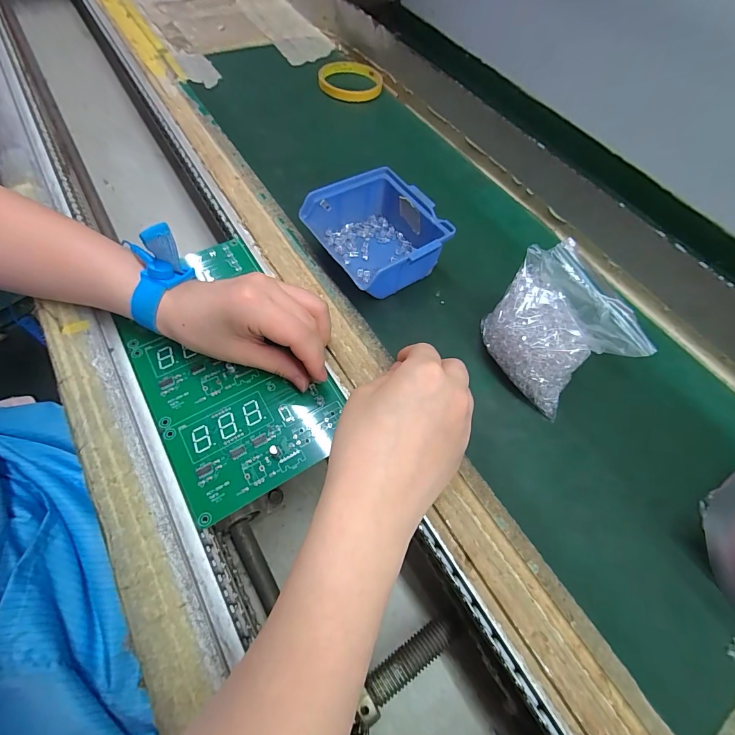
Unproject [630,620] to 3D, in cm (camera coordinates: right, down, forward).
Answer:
(15.5, 14.9, 21.9)

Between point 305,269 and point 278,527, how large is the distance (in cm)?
23.3

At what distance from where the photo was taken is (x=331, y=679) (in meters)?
0.149

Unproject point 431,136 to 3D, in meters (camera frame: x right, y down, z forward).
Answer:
(0.079, -0.285, 0.458)

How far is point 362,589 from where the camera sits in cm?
16.1

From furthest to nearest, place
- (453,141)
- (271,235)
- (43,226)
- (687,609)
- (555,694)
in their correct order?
(453,141), (271,235), (43,226), (687,609), (555,694)

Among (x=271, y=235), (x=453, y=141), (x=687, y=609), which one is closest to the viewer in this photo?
(x=687, y=609)

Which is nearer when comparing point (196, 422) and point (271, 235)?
point (196, 422)

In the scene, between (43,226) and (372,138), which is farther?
(372,138)

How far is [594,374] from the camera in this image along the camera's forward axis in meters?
0.291

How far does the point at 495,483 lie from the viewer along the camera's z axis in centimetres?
25.2

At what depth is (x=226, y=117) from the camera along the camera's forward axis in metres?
0.437

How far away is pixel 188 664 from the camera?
19.7cm

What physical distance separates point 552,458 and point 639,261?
0.200m

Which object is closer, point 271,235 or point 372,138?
point 271,235

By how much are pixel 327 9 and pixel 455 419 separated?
0.654 m

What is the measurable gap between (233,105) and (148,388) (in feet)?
1.234

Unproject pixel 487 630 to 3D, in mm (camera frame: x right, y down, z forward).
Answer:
(72, 159, 225)

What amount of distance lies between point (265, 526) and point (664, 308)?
40.4cm

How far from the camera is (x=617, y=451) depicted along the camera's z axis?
27.1 centimetres

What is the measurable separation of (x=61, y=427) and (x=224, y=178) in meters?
0.295

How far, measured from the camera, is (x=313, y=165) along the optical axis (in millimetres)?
412

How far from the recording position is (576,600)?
221mm
